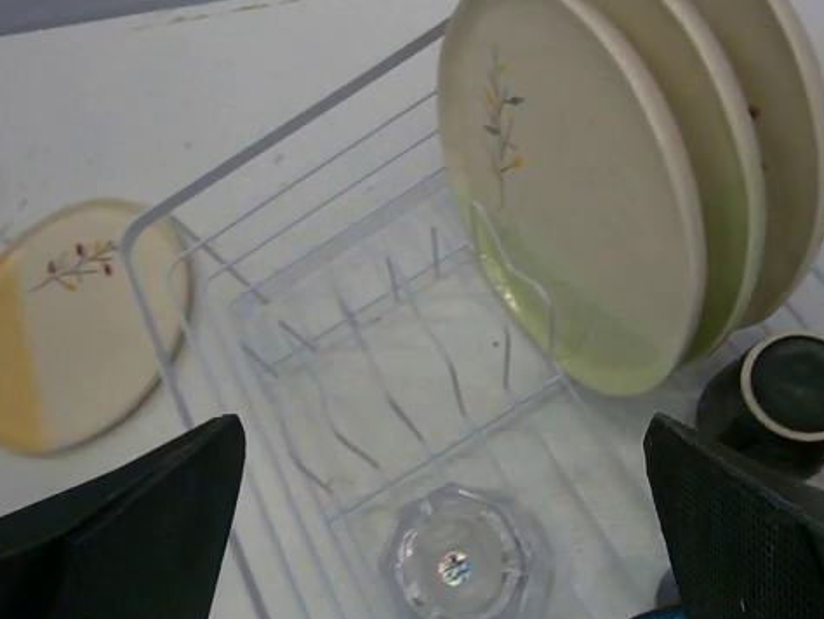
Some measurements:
**The gripper should back off from the pink-half plate @ (753, 25); which way should it move sideways? Format: JSON**
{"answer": "left"}

**In which horizontal direction in the image must the dark brown cup @ (797, 390) be moved to line up with the gripper? Format: JSON**
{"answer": "left"}

**If the camera-carrying gripper advances 6.8 centimeters, do the fingertips stop short of the point even with the pink-half plate @ (753, 25)? Format: JSON**
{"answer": true}

**Which way, up or down in the image, would the pink-half plate @ (753, 25) have to slide to end up at the dark brown cup @ (797, 390)? Format: JSON**
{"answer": "down"}

